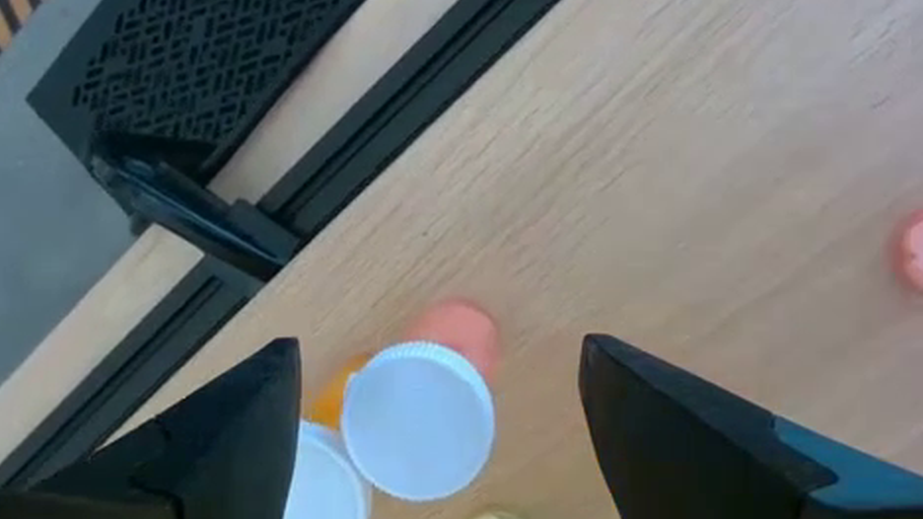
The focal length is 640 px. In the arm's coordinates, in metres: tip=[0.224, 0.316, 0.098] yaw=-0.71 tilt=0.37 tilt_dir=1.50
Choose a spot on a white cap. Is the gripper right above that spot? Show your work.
White cap: pixel (417, 417)
Spot straight below the gripper: (440, 366)
Error right in the image ≈ -0.003 m
Error up in the image ≈ -0.008 m
Image right, in the arm's axes = (cos(yaw), sin(yaw)) = (cos(-0.71), sin(-0.71)) = (0.758, -0.652)
Image up, in the arm's axes = (-sin(yaw), cos(yaw)) = (0.652, 0.758)
Move = error right × image right + error up × image up = -0.003 × (0.758, -0.652) + (-0.008) × (0.652, 0.758) = (-0.007, -0.004) m
Target = tip + move = (0.224, 0.316) + (-0.007, -0.004) = (0.217, 0.312) m
Length of the move = √((-0.007)² + (-0.004)²) = 0.008 m
Lined up (within 0.02 m)? 0.008 < 0.02, so yes
